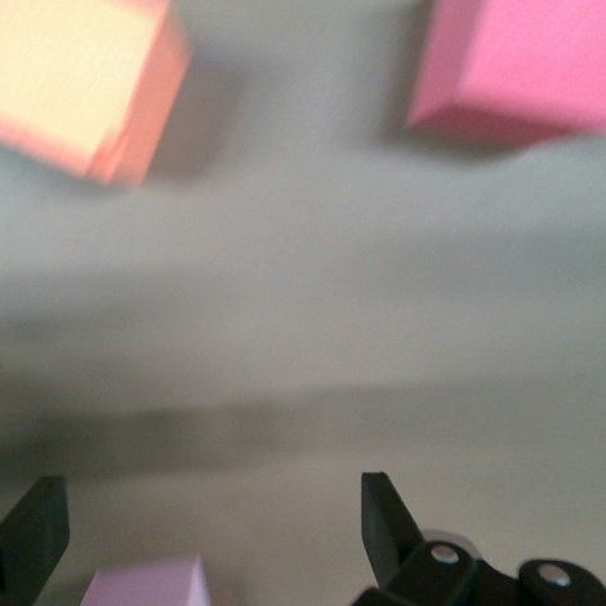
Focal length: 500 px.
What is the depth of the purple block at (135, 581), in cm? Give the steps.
True size: about 6.3 cm
Edges: (92, 581), (205, 581)
Size in pixels = 205 - 92 = 113 px
Depth = focal length * true size / size in pixels = 500 * 6.3 / 113 = 27.9 cm
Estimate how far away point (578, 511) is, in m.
0.265
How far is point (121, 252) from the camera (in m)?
0.246
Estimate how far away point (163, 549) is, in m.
0.277
